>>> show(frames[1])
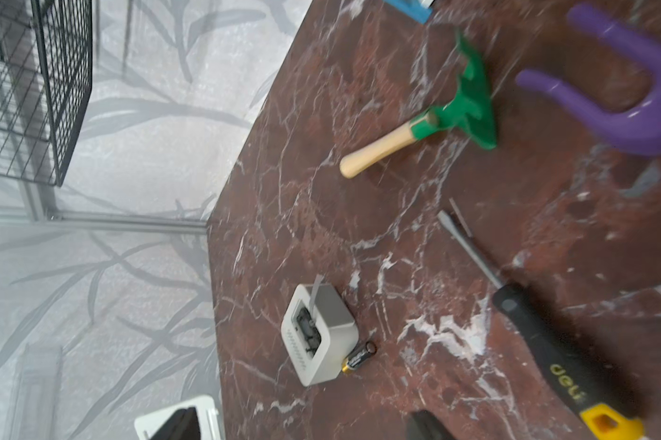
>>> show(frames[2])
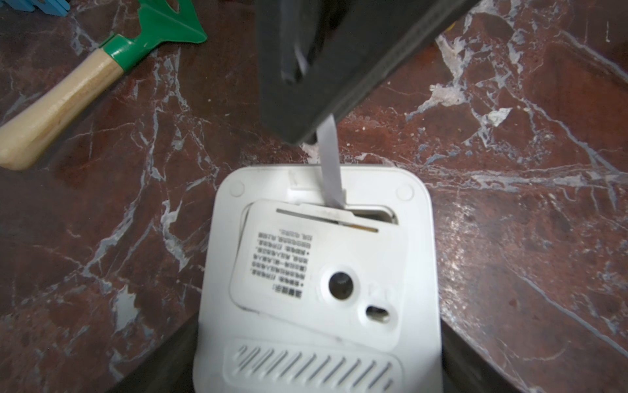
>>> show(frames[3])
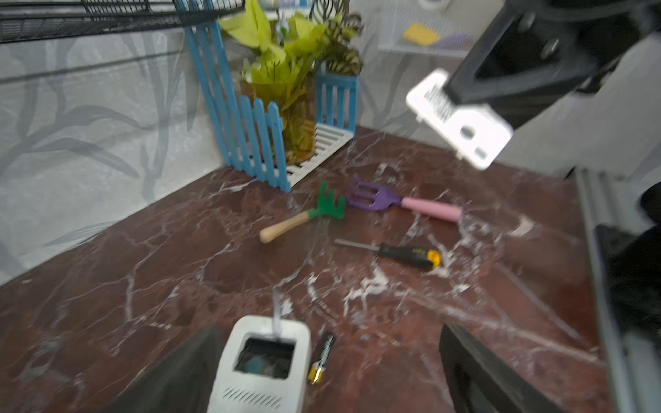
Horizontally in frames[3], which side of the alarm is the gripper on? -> right
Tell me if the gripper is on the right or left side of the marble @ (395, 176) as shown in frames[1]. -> left
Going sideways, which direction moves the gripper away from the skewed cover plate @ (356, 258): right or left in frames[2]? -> left
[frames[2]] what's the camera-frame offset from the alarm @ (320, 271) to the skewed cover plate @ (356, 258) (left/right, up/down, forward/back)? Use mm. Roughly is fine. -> 12 right, 5 up, 1 back
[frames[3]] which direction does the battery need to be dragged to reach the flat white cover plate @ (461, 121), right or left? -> right
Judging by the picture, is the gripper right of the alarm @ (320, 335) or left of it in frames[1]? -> left
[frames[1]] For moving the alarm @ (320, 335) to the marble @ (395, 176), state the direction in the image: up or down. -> up
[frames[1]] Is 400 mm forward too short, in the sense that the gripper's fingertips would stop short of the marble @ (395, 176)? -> No.
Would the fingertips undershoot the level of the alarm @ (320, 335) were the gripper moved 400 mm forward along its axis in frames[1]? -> No.
